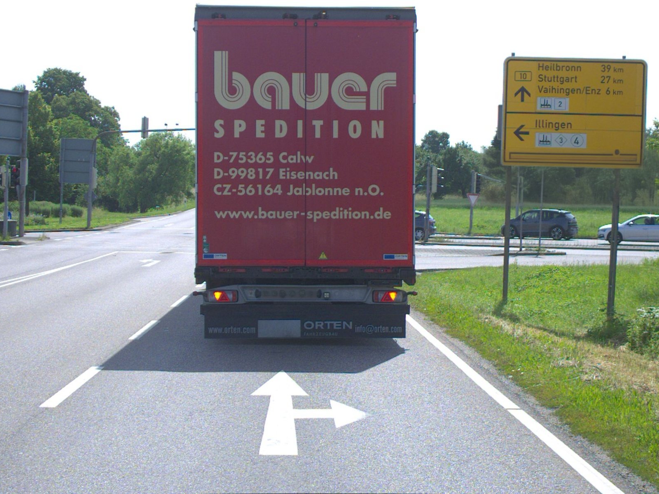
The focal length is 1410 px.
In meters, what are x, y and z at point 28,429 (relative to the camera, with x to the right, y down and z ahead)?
(-2.15, 1.29, 10.03)

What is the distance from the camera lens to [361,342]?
17005 millimetres

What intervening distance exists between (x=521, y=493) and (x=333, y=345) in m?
8.74

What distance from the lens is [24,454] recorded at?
880cm

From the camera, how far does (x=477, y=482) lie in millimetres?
8261

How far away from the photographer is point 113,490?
7.90m

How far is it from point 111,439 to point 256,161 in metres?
6.91

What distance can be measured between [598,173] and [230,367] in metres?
12.4

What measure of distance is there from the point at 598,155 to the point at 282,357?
453 inches

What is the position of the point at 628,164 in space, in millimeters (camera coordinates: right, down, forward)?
(5276, -1445, 24990)

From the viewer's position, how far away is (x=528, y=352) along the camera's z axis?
50.1ft

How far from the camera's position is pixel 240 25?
629 inches

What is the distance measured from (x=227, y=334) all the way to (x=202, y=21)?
3.55 meters

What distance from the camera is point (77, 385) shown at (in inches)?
490

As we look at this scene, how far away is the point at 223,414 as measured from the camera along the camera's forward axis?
35.5ft

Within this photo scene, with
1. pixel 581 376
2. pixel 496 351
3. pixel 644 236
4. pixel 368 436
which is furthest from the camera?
pixel 644 236

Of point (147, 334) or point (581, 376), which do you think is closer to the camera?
point (581, 376)

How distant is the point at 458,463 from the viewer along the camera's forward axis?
8896 millimetres

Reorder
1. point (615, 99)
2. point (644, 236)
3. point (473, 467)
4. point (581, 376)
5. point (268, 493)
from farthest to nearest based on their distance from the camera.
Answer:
point (644, 236)
point (615, 99)
point (581, 376)
point (473, 467)
point (268, 493)

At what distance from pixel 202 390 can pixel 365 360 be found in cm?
317

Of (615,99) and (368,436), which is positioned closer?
(368,436)

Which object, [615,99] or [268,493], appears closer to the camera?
[268,493]

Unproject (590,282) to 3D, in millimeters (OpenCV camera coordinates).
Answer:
(6015, 812, 32548)
